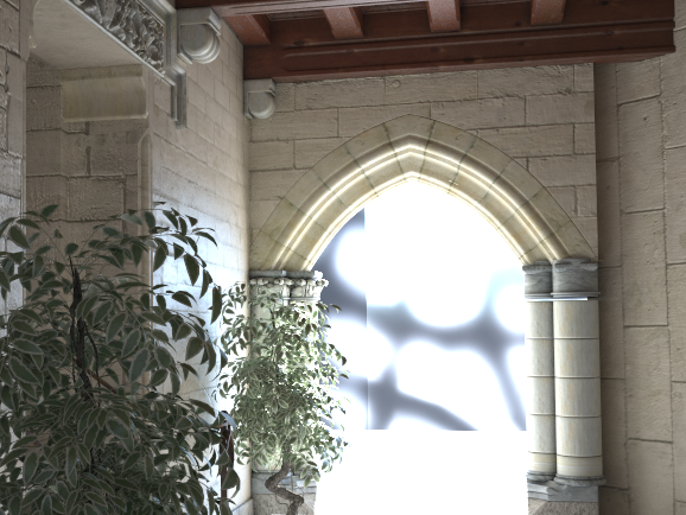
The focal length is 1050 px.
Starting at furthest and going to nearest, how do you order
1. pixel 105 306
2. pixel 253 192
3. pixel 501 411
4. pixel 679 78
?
pixel 501 411, pixel 253 192, pixel 679 78, pixel 105 306

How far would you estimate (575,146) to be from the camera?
648 centimetres

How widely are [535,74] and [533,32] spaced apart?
26 cm

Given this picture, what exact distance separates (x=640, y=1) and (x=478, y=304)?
280 cm

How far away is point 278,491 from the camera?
5660 mm

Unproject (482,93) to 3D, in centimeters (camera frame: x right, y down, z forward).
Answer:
(85, -100, 658)

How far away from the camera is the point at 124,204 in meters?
4.70

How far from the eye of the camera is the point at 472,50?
6473 mm

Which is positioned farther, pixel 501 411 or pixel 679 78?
pixel 501 411

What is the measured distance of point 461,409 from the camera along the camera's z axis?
8303 millimetres

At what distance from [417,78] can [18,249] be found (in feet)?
12.4

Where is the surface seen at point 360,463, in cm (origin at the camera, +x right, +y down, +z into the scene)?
(20, 247, 1260)

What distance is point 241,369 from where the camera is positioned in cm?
582

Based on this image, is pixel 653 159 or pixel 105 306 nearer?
pixel 105 306

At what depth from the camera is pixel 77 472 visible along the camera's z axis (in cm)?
226

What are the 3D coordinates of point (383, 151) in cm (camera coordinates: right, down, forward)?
(25, -66, 663)

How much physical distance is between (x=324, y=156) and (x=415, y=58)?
0.82 meters

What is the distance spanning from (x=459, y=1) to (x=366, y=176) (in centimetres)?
121

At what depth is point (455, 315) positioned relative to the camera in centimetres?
836

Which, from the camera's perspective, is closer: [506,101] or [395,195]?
[506,101]

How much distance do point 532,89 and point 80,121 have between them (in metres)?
2.99

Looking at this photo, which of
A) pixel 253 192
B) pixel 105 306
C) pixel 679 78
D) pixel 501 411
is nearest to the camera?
pixel 105 306

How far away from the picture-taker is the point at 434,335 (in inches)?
329
